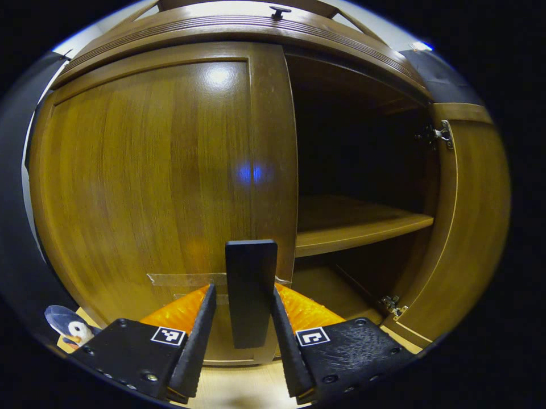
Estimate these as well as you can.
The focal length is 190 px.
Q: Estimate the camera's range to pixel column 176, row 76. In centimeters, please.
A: 8.0 centimeters
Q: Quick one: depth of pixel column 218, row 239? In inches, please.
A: 4.6 inches
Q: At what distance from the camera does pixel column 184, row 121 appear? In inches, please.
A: 3.6 inches
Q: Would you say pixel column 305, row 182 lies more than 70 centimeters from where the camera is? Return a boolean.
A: False
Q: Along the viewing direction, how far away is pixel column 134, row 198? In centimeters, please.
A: 9.2 centimeters
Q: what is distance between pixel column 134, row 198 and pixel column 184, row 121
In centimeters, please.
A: 6.5 centimeters
